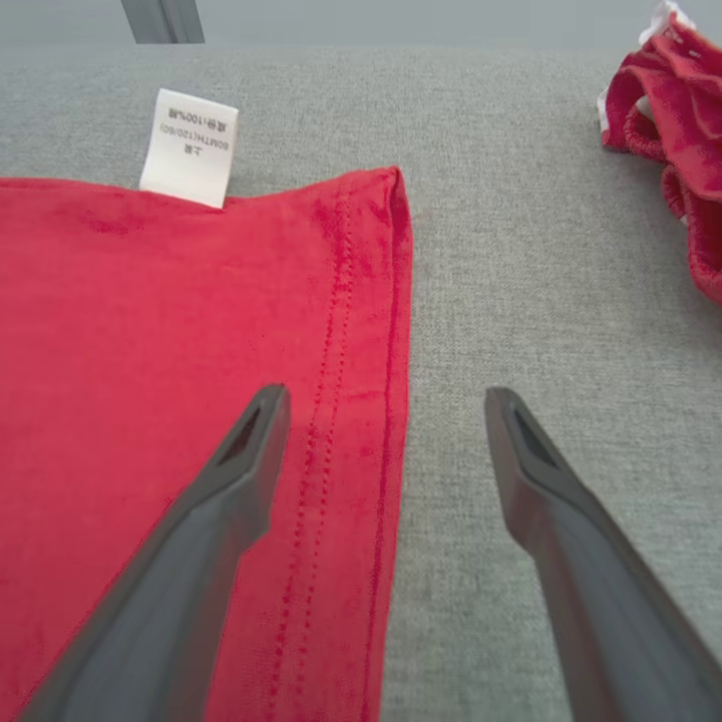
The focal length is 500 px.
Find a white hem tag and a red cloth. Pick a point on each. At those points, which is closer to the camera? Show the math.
White hem tag: at (193, 128), depth ≈ 15.4 cm
Red cloth: at (10, 339), depth ≈ 13.3 cm
Comparison: 13.3 < 15.4
Closer: red cloth
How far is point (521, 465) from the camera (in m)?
0.08
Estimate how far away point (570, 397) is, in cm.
13.0
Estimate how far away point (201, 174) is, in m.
0.16
